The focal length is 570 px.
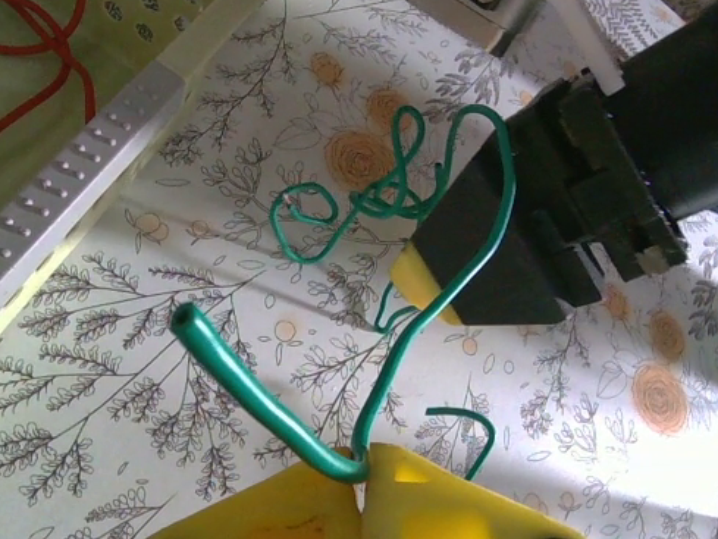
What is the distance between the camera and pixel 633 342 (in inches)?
12.33

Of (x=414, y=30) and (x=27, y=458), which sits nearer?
(x=27, y=458)

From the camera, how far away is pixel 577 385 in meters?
0.286

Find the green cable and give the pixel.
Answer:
[237, 372]

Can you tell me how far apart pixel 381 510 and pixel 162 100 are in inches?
4.98

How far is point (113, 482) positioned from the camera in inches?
7.42

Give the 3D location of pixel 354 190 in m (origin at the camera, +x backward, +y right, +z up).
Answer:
(-0.275, -0.002, 0.038)

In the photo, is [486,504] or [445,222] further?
[445,222]

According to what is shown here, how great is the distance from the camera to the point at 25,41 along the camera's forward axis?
0.747 ft

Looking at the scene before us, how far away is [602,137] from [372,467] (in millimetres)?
117

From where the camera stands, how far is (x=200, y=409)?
0.684ft

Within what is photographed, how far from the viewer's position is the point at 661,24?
1.515 ft

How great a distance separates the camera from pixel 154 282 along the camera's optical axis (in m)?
0.219

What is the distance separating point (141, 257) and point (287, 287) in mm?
59

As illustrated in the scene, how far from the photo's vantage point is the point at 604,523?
0.858 ft

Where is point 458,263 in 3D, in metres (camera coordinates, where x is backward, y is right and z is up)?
(-0.188, 0.033, 0.002)

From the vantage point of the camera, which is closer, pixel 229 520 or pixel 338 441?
pixel 229 520
